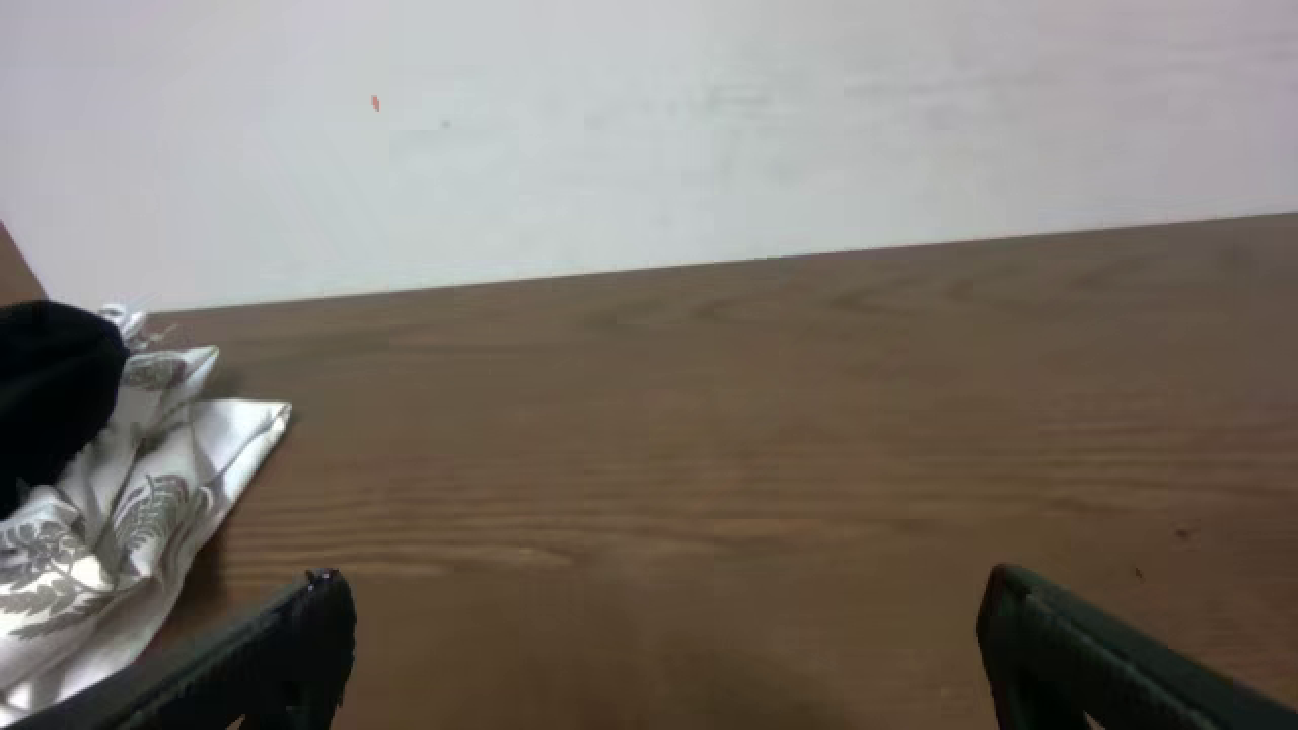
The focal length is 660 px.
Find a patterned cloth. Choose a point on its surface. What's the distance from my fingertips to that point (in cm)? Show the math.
Where the fingertips would meet: at (647, 599), depth: about 9.5 cm
Patterned cloth: at (106, 534), depth: about 32.0 cm
Ahead = object depth - fingertip depth = 32.0 - 9.5 = 22.5 cm
Right of the fingertips: about -26.8 cm
Down from the fingertips: about 4.9 cm
Total distance = sqrt(ahead^2 + right^2 + down^2) = sqrt(22.5^2 + (-26.8)^2 + 4.9^2) = 35.3 cm
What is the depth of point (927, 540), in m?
0.312
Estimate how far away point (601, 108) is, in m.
0.537
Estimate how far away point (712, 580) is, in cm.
30.3
